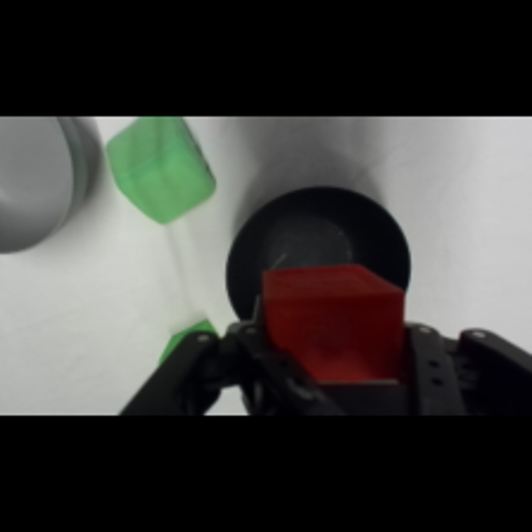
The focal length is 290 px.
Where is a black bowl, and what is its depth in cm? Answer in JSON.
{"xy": [252, 250], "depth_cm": 30.6}
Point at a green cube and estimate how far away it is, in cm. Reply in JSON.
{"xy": [160, 169], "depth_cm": 26.1}
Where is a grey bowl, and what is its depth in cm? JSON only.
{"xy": [36, 179], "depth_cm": 30.9}
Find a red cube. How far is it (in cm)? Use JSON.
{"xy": [333, 324], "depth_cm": 10.9}
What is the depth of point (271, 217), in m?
0.287
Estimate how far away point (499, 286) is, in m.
0.334
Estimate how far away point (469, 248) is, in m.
0.320
